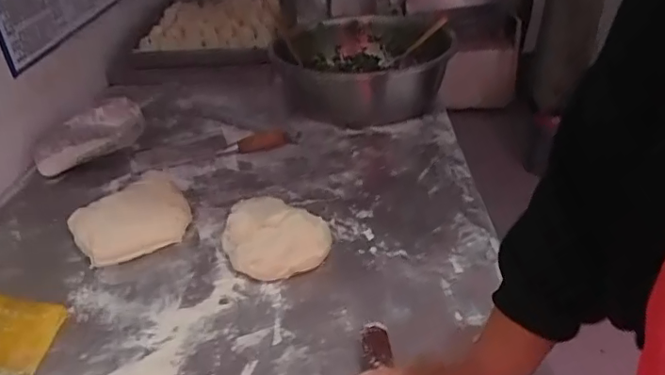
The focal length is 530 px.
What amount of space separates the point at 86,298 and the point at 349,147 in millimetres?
523

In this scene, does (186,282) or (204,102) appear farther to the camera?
(204,102)

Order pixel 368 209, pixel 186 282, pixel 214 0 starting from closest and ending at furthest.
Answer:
pixel 186 282, pixel 368 209, pixel 214 0

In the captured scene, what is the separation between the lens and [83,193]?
89.6cm

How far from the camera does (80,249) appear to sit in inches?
30.35

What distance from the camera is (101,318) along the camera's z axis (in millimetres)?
661

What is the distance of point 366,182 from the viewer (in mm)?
911

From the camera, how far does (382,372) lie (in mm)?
522

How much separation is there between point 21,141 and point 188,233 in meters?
0.81

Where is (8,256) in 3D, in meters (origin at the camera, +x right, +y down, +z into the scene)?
(-0.454, 0.097, 0.748)

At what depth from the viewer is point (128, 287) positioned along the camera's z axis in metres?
0.70

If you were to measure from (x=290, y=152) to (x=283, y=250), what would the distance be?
326 mm

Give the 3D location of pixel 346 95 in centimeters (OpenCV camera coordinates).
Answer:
(3.4, -22.6, 130.7)

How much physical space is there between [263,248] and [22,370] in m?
0.30

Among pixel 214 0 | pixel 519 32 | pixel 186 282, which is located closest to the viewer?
pixel 186 282

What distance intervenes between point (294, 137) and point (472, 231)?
1.379 feet

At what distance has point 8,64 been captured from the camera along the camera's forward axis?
1001 mm

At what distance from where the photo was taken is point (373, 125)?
104.9 centimetres

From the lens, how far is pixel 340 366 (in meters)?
0.58

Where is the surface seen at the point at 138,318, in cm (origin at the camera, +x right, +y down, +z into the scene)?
(-23.6, 16.0, 64.8)

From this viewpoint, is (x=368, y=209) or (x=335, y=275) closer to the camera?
(x=335, y=275)

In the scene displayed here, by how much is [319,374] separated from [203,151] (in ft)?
1.80

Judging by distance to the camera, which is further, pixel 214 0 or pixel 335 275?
pixel 214 0
